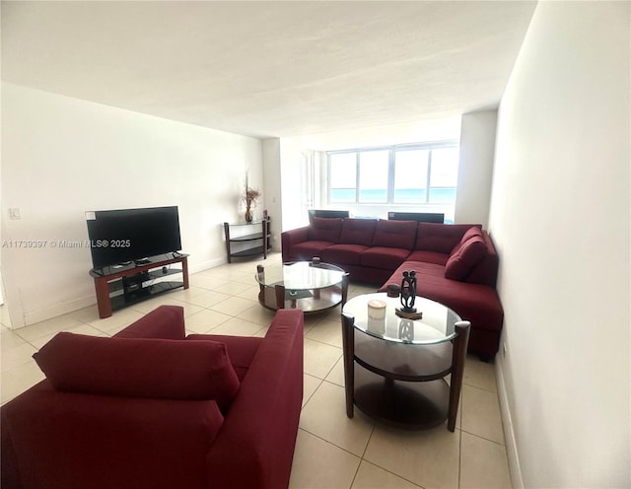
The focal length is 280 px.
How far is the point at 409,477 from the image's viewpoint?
1.32 m

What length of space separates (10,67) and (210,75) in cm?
157

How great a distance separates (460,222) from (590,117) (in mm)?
3783

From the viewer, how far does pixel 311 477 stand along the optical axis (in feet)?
4.35

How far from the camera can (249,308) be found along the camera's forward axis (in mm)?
3168

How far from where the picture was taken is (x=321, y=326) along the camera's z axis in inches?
109

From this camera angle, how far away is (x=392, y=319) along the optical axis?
5.99 feet

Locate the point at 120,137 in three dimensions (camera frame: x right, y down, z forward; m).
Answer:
(-2.43, -1.33, 3.43)

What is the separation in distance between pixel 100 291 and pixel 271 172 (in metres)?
3.71

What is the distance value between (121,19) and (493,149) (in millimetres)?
4349

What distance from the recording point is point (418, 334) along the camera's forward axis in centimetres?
165

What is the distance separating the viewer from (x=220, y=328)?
8.92 feet

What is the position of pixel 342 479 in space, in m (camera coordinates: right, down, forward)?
(0.13, 1.12, 1.31)

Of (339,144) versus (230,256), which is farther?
(339,144)

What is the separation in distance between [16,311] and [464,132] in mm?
5889

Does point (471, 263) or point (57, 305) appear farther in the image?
point (57, 305)

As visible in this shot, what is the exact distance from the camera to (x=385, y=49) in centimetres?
210

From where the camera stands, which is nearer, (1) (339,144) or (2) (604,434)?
(2) (604,434)

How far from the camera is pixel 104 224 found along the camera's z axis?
122 inches

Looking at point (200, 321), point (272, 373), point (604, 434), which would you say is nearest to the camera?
point (604, 434)

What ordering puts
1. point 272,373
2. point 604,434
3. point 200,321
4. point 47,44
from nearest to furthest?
1. point 604,434
2. point 272,373
3. point 47,44
4. point 200,321

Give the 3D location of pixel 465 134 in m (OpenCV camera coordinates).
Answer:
(2.24, -1.64, 4.11)

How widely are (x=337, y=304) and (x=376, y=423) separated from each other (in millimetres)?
1416
